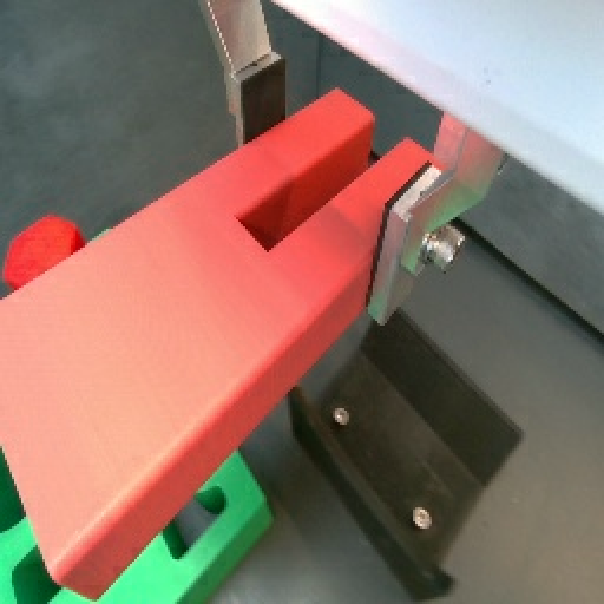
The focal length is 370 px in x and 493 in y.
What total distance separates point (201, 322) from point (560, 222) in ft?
1.090

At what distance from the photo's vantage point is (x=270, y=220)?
15.0 centimetres

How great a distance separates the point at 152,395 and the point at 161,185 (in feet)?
1.027

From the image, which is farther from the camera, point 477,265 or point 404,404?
point 477,265

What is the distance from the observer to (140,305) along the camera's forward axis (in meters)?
0.111

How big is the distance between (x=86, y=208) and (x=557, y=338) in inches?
16.96

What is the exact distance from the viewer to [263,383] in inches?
4.22

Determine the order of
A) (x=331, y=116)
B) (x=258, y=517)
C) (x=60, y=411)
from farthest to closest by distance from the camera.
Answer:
(x=258, y=517) > (x=331, y=116) > (x=60, y=411)

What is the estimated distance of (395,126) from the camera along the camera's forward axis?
15.45 inches

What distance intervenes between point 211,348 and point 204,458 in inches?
0.90

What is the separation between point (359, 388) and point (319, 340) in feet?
0.585

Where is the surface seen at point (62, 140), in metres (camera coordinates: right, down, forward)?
(-0.211, -0.112, 0.332)

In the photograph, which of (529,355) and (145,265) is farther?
(529,355)

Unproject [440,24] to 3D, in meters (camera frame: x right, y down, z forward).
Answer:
(0.026, -0.037, 0.065)

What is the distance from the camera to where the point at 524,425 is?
28.2 cm

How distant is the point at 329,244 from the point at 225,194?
0.042 m

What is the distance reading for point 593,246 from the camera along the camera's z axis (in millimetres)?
302

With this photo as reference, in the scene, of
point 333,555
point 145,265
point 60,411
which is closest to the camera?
point 60,411

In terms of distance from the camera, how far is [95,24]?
33.6cm

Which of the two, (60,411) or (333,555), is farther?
(333,555)

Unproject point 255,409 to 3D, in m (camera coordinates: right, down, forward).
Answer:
(-0.012, 0.024, 0.111)

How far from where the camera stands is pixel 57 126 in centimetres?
33.0

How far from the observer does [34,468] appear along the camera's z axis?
0.086 m
